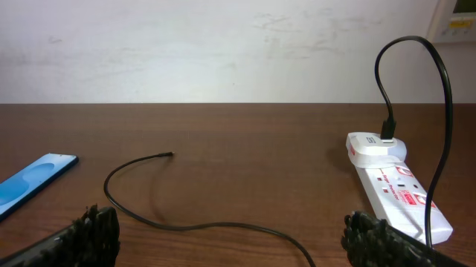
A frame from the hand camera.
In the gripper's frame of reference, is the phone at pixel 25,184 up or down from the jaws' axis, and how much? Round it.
down: 16 cm
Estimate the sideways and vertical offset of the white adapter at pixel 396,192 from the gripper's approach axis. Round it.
right: 20 cm, then down: 12 cm
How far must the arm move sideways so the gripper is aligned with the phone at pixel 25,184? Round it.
left: 33 cm
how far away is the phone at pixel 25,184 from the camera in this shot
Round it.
38 cm
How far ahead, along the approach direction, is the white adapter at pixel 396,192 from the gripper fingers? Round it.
17 cm
